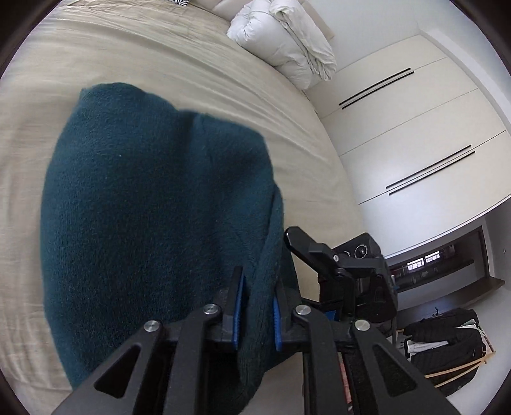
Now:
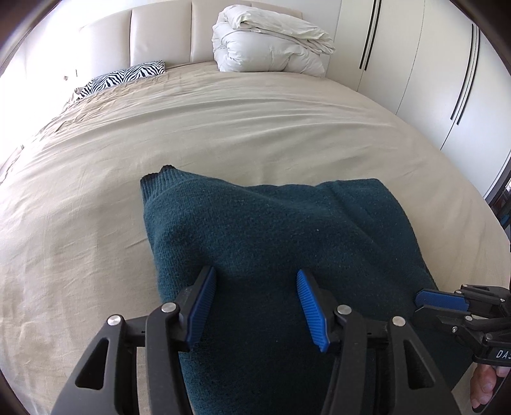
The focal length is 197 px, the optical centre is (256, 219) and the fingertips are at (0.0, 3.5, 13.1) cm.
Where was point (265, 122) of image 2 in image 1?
[228, 104]
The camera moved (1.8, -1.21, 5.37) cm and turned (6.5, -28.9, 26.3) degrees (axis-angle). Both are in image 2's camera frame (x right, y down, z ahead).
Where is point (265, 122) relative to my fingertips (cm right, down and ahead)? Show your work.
Match in image 1: (228, 104)
Lens distortion: too large to triangulate
Depth ≈ 30.8 cm
Right of the camera ≈ 1.7 cm
Down from the camera ≈ -16.6 cm
From the fingertips = (right, down, depth) - fingertips = (1.7, -16.6, 30.8) - (0.0, 3.5, 13.1) = (1.7, -20.1, 17.7) cm
Between the fingers? no
